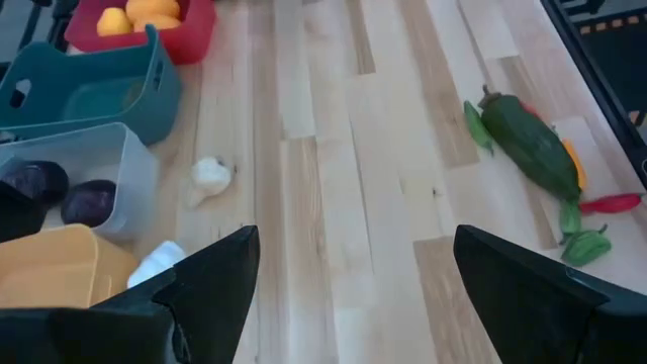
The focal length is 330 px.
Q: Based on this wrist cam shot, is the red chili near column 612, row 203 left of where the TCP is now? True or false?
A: False
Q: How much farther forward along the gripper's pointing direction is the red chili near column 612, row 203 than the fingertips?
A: 0.187 metres
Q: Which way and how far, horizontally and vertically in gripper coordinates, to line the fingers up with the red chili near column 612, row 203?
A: Right 0.260 metres, down 0.066 metres
